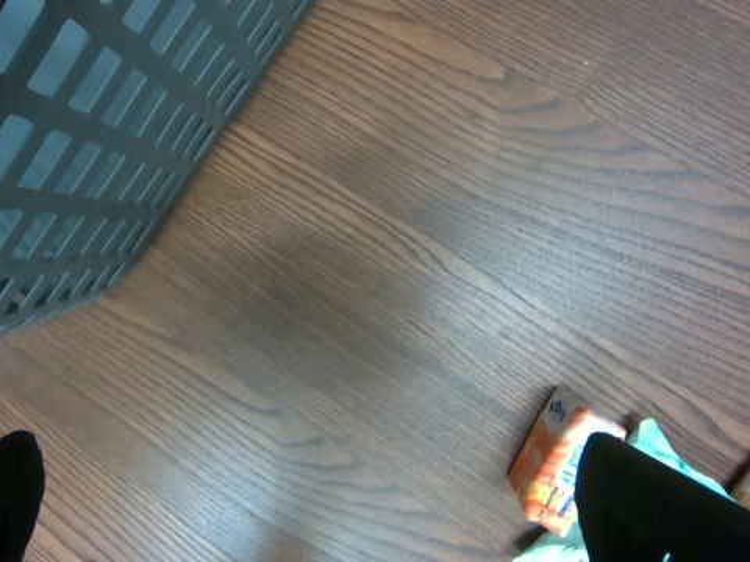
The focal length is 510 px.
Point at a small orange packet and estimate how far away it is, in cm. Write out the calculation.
Position in the image: (544, 469)
Edges: (527, 519), (590, 411)
Span in pixels = sqrt((590 - 527)^2 + (519 - 411)^2) = 125 px
Actual span ≈ 7.4 cm
Distance from the camera = focal length * actual span / span in pixels = 510 * 7.4 / 125 = 30.2 cm
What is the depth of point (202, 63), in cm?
26.3
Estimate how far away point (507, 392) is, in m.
0.346
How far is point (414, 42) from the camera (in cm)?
34.8
